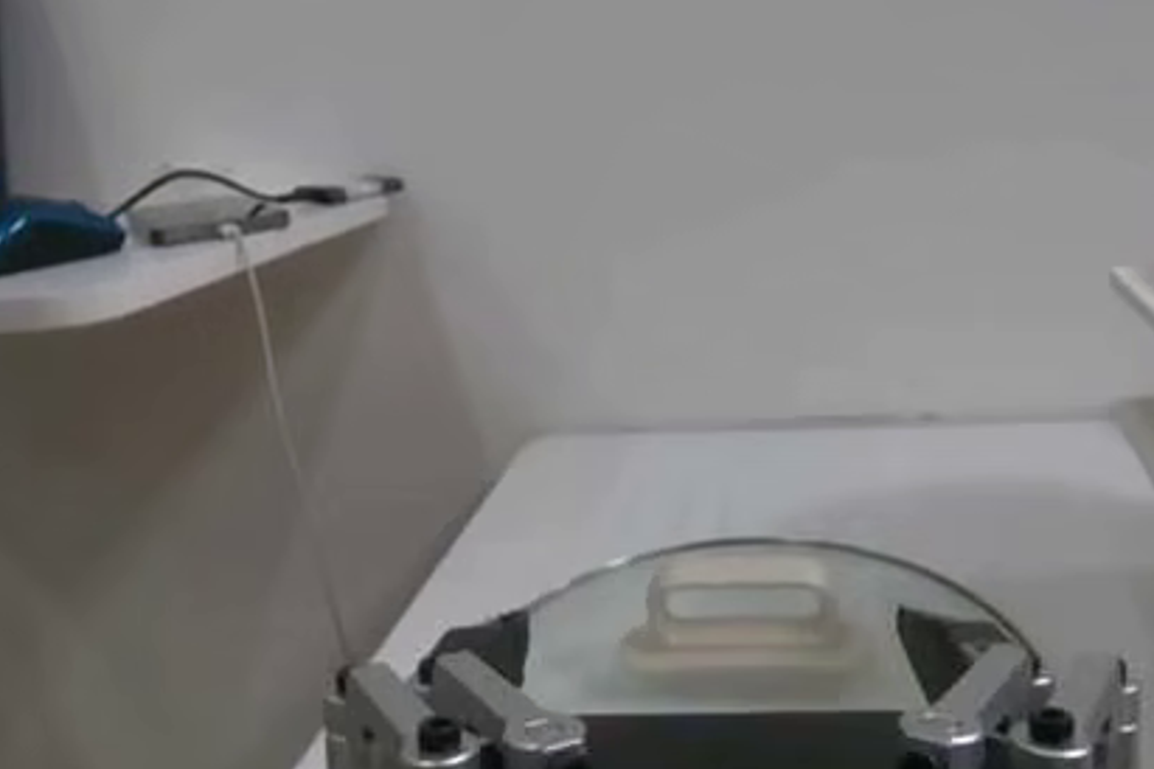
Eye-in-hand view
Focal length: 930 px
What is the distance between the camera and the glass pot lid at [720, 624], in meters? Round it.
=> 0.42
